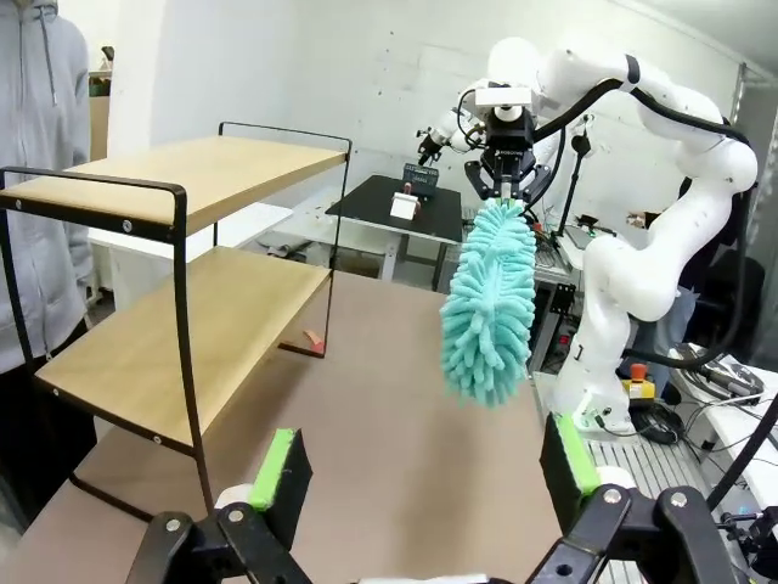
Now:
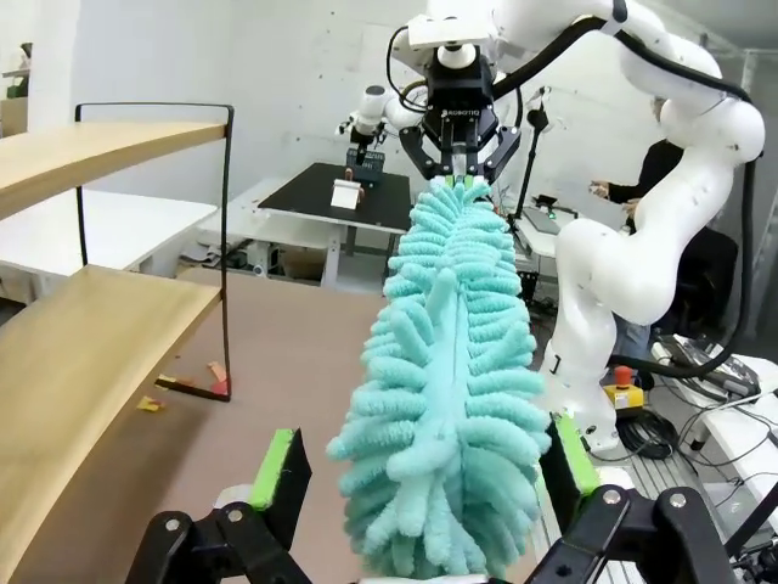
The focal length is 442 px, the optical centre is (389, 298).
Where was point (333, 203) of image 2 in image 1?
[392, 214]
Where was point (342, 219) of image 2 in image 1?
[400, 228]
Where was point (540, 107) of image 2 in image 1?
[583, 134]
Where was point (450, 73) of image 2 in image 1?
[503, 124]
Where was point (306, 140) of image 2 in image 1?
[364, 153]
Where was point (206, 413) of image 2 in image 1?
[305, 365]
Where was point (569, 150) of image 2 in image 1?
[612, 173]
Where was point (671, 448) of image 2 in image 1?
[677, 436]
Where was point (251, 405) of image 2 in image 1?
[340, 362]
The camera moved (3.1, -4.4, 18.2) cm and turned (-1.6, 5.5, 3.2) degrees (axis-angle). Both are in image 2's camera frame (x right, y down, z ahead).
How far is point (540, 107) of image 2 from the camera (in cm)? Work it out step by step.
Same point in image 1: (583, 134)
Lens distortion: too large to triangulate
Estimated depth ≈ 191.6 cm
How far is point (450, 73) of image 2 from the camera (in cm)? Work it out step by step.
Same point in image 1: (503, 124)
Lens distortion: too large to triangulate
Estimated depth ≈ 40.2 cm
